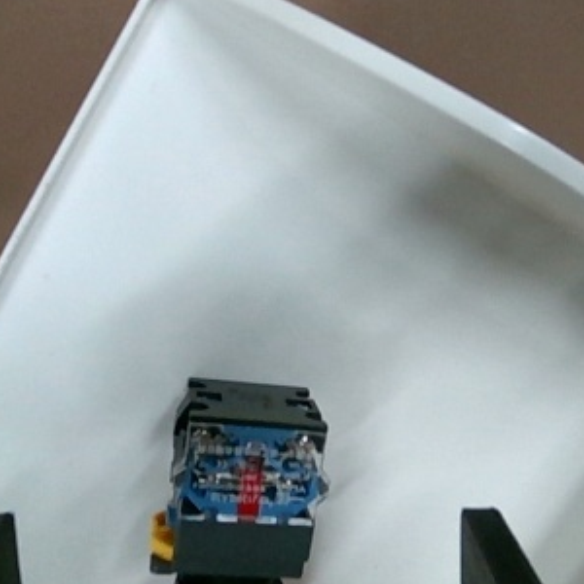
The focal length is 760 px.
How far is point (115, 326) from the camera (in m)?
0.19
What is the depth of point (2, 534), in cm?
14.2
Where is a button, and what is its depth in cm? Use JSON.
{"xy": [238, 540], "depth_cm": 17.4}
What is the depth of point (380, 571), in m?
0.22
